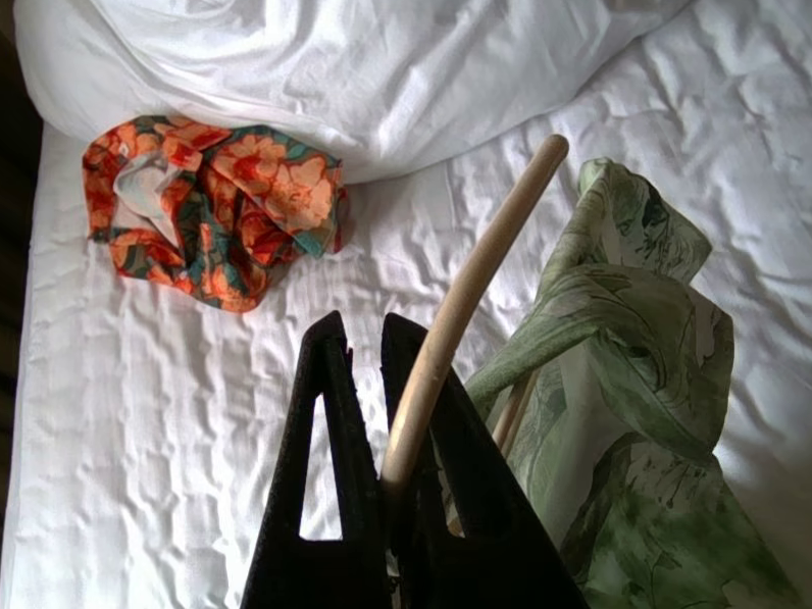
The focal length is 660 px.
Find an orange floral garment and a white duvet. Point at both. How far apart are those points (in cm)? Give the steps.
Orange floral garment: pixel (213, 201), depth ≈ 81.1 cm
White duvet: pixel (775, 106), depth ≈ 68.0 cm
Gap across the image ≈ 61.4 cm
Depth gap = 81.1 − 68.0 = 13.1 cm
Straight-line distance = √(gap across the image² + depth gap²) = √(61.4² + 13.1²) = 62.8 cm
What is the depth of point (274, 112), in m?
0.805
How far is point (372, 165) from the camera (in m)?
0.812
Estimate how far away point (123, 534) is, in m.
0.808
